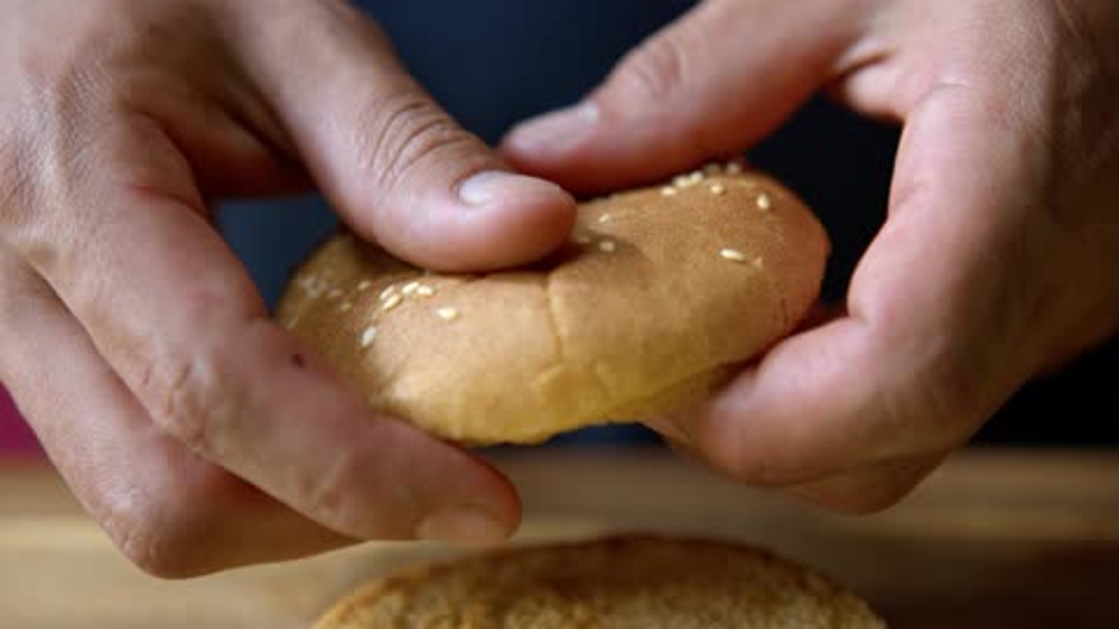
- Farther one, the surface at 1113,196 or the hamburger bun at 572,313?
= surface at 1113,196
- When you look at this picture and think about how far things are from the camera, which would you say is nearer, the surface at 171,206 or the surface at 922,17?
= surface at 171,206
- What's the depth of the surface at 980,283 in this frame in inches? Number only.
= 14.7
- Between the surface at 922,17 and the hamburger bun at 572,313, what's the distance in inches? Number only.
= 4.9
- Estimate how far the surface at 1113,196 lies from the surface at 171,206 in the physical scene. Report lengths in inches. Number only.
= 7.5
